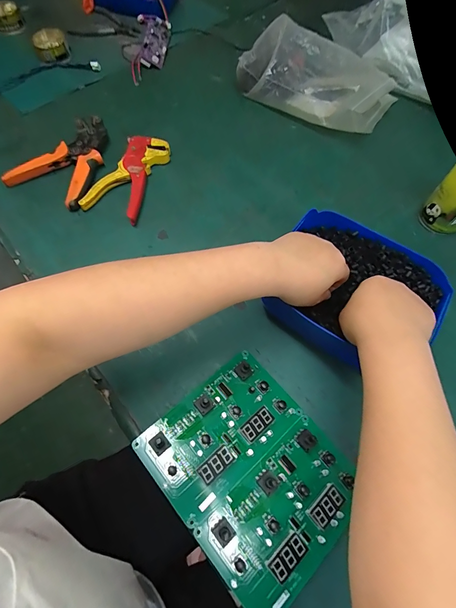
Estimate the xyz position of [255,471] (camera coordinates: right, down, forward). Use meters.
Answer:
(0.028, 0.174, 0.333)

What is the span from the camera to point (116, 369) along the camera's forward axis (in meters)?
0.390

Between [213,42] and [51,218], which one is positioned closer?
[51,218]

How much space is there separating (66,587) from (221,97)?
701mm

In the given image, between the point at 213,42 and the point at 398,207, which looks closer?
the point at 398,207

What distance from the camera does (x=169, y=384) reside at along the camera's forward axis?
15.71 inches

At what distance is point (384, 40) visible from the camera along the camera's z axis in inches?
23.90

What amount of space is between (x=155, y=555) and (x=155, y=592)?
0.114ft

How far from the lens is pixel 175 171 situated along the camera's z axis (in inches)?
21.01

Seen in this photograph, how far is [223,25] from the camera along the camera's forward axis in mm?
718

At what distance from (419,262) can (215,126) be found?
0.417 m

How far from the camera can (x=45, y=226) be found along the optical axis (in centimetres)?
47.6

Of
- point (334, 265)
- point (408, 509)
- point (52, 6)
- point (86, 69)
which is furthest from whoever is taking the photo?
point (52, 6)

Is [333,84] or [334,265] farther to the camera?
[333,84]

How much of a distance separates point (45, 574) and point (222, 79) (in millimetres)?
738

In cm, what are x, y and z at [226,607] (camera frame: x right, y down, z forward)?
(-0.2, 35.6, 37.6)

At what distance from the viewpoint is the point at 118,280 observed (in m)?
0.249

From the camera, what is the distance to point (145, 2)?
0.738m

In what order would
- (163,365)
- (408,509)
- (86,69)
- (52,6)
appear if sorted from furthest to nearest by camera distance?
(52,6) → (86,69) → (163,365) → (408,509)

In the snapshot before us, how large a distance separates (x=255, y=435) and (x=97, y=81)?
2.333 feet

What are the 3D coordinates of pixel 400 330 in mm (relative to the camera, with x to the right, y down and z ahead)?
(145, 22, 269)

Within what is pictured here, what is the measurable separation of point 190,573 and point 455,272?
0.558 m

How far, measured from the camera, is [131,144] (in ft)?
1.734
